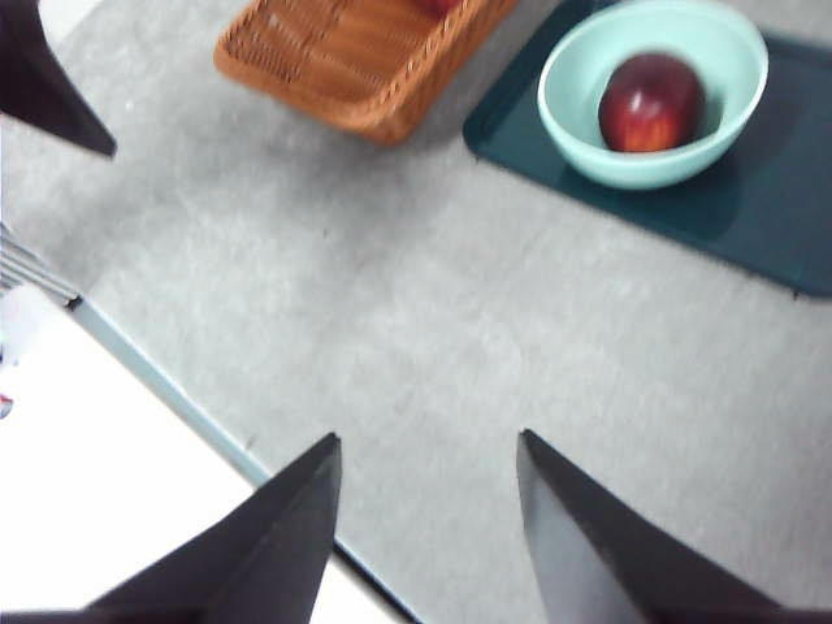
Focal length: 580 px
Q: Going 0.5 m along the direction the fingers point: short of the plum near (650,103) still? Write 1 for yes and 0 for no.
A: 0
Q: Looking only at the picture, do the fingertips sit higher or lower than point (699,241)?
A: Lower
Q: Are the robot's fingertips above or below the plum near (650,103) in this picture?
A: Below
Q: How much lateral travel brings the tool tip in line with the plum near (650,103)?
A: Right 4.9 in
